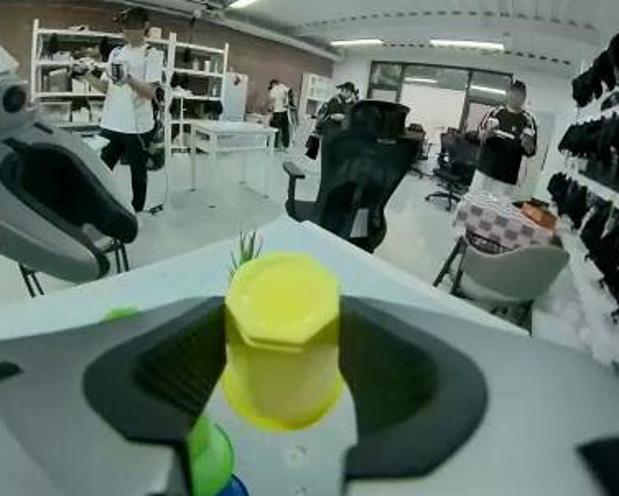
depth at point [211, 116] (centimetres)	365
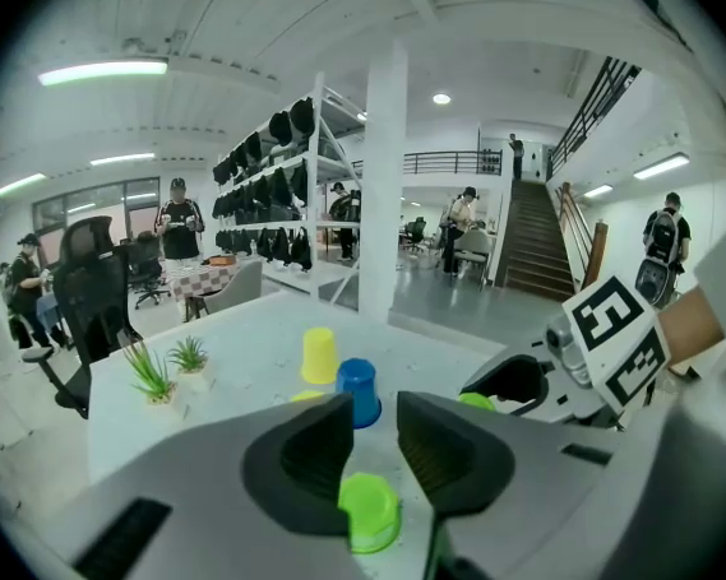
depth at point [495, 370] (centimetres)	18
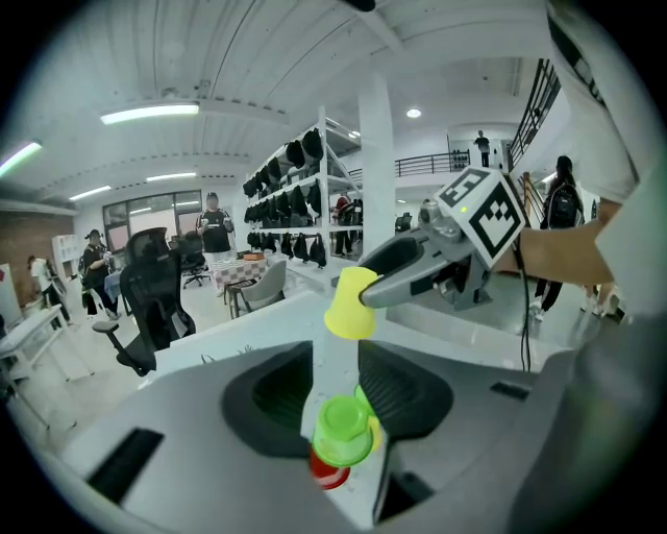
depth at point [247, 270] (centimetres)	171
